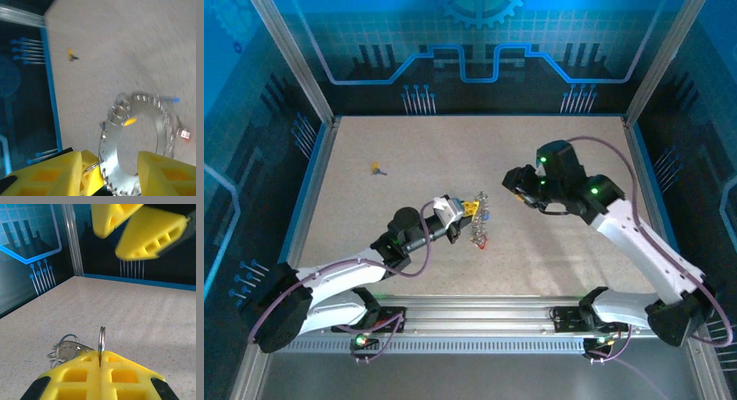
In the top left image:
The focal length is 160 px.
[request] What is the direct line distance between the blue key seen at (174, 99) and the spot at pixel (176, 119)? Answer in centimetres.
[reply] Best guess: 4.2 centimetres.
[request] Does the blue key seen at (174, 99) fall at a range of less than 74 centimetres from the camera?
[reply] yes
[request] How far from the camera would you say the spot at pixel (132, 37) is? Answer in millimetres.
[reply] Around 390 millimetres.
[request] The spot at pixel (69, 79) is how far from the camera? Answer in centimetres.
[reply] Maybe 64.1 centimetres.
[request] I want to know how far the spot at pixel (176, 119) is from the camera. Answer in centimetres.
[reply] Roughly 31.9 centimetres.
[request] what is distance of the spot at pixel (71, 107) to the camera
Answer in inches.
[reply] Its depth is about 25.3 inches.
